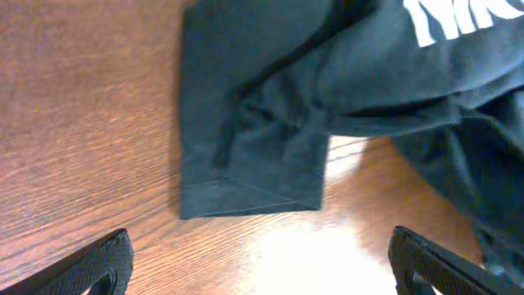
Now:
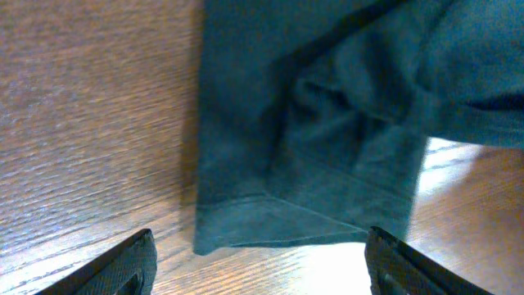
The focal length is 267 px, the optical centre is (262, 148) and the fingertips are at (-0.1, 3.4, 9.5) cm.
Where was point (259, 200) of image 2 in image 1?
[222, 182]
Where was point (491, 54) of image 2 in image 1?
[356, 85]
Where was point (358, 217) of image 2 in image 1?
[288, 192]
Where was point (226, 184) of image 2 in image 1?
[199, 172]
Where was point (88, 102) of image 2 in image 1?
[108, 121]
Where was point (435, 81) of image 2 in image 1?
[322, 102]
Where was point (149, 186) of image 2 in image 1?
[148, 176]
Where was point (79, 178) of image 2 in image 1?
[101, 171]
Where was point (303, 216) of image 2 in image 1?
[253, 193]
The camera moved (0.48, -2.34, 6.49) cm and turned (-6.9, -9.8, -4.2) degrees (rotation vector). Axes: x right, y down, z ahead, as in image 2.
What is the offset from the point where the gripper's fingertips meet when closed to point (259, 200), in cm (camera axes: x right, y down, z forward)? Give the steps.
Same point in image 1: (222, 182)
Lens distortion: small
Corrected for the turn = (222, 182) rotated by (6.9, 9.8, 4.2) degrees = (267, 148)
Disparity in y = 148 - 200 = -52 px
Pixels from centre = 148 - 148 = 0 px
Depth = (focal length * move down - pixels from centre * move ahead) / disparity = (267 * (-2.34) - 0 * 6.49) / (-52) = (-624.78 - 0) / (-52) = -624.78 / (-52) = 12.0 cm
Right of the camera = (x - centre x) * depth / focal length = (259 - 262) * 12.0 / 267 = -0.1 cm
Down from the camera = (y - centre y) * depth / focal length = (200 - 148) * 12.0 / 267 = 2.3 cm
From the fingertips = (right, down, depth) - fingertips = (-0.1, 2.3, 12.0) - (-0.1, 3.4, 9.5) = (0.0, -1.1, 2.5) cm
Is that point where the fingertips would close? no
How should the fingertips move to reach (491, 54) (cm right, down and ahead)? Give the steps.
Same point in image 1: (356, 85)
Lens distortion: small
Corrected for the turn = (356, 85) rotated by (6.9, 9.8, 4.2) degrees = (422, 53)
Disparity in x = 422 - 491 = -69 px
Pixels from centre = 422 - 262 = 160 px
Depth = (focal length * move right - pixels from centre * move ahead) / disparity = (267 * 0.48 - 160 * 6.49) / (-69) = (128.16 - 1038.4) / (-69) = -910.24 / (-69) = 13.2 cm
Right of the camera: about 11.5 cm
Down from the camera: about -4.7 cm
From the fingertips = (right, down, depth) - fingertips = (11.5, -4.7, 13.2) - (-0.1, 3.4, 9.5) = (11.6, -8.1, 3.7) cm
Is that point where the fingertips would close? no
